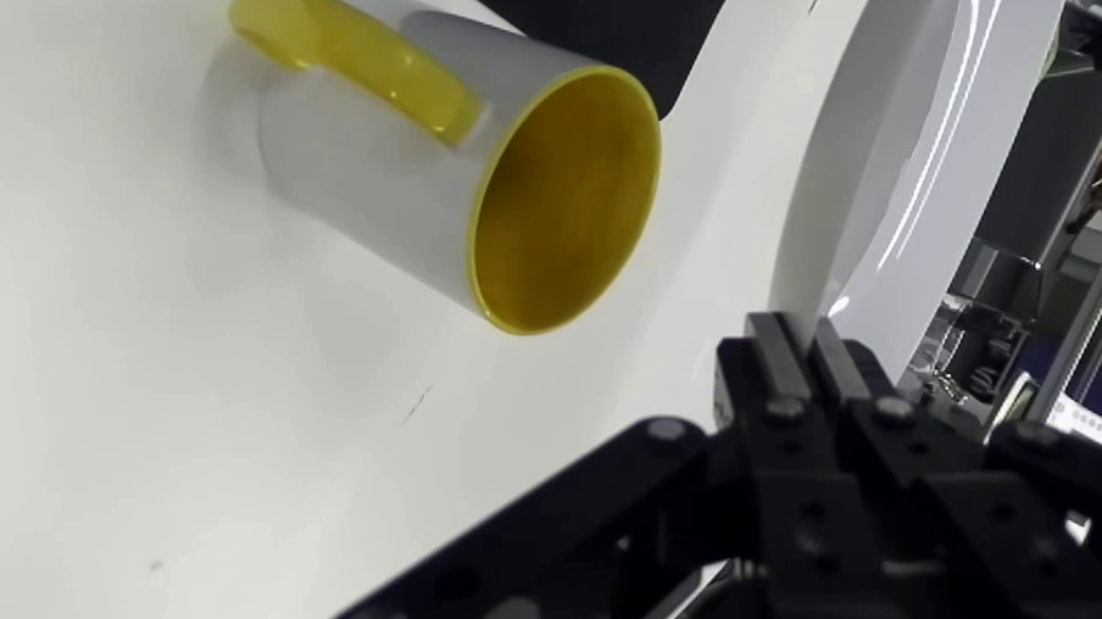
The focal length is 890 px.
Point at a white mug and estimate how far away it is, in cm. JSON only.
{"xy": [457, 138], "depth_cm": 22.0}
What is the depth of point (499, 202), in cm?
31.2
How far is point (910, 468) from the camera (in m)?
0.12
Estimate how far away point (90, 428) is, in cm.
26.5
